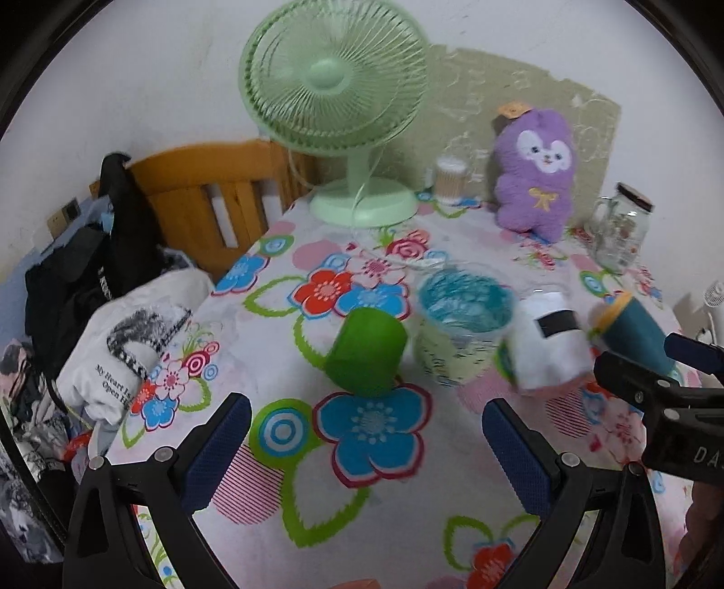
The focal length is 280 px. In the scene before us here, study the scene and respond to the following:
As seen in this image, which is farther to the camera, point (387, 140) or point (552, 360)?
point (387, 140)

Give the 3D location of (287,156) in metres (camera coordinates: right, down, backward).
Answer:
(-0.145, -0.298, -0.442)

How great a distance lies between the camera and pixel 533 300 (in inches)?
7.35

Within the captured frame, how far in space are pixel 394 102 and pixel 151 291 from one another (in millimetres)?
546

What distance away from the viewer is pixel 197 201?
570 millimetres

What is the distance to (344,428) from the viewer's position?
18.9 cm

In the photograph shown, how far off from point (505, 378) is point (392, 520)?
0.476 ft

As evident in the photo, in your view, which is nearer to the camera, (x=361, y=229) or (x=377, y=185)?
(x=361, y=229)

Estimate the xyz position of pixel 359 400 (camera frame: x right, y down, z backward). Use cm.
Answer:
(-0.4, 6.4, -20.5)

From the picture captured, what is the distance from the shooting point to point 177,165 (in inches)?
19.31

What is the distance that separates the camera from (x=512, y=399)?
198mm

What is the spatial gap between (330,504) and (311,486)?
17 mm

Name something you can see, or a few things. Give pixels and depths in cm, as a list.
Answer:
- green cup (368, 351): 18.0 cm

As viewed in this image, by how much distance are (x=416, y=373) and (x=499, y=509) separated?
0.128m

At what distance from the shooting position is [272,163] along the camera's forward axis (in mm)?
461

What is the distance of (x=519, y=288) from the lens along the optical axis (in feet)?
0.947

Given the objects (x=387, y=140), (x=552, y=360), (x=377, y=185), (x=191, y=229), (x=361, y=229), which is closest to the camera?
(x=552, y=360)

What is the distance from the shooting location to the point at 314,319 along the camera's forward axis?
0.861 feet
